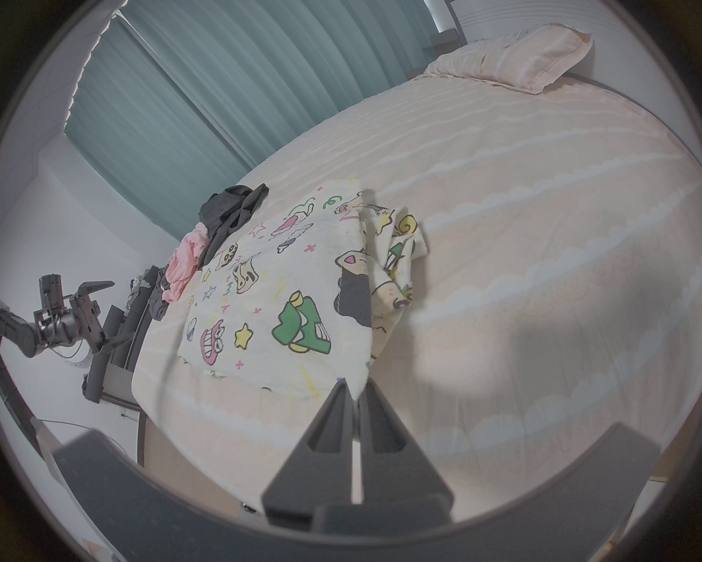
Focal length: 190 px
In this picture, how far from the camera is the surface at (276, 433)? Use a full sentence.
The surface at (276, 433) sits 4.5 in from the camera.
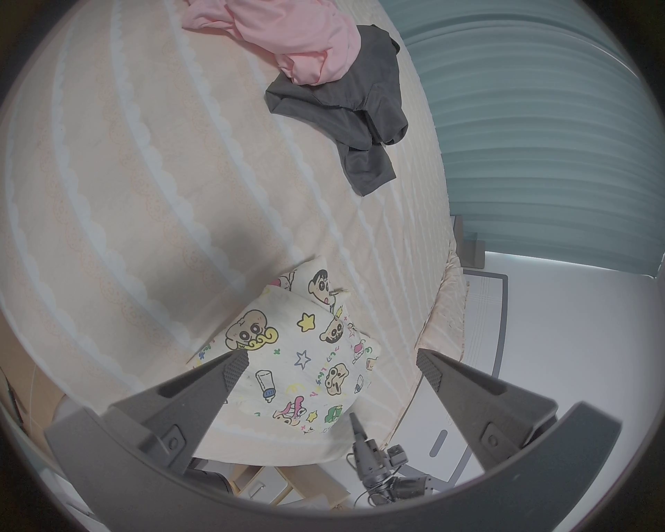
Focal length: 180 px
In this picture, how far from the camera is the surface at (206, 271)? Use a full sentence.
The surface at (206, 271) sits 6.0 in from the camera.
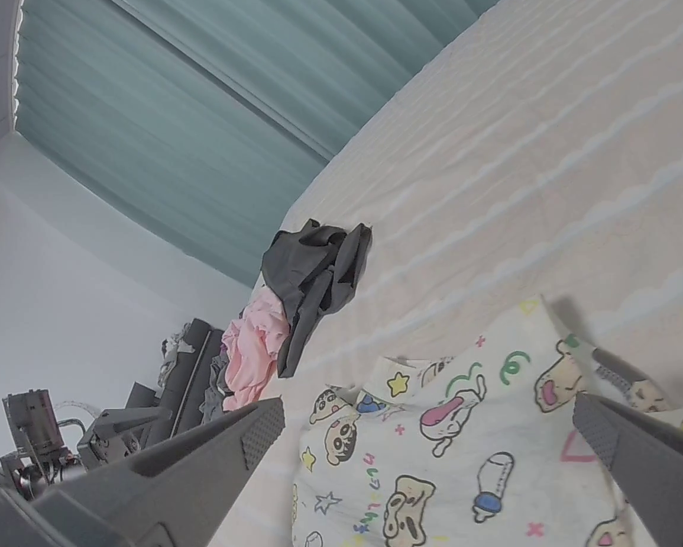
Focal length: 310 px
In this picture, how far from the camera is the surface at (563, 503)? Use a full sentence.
The surface at (563, 503) sits 3.5 in from the camera.
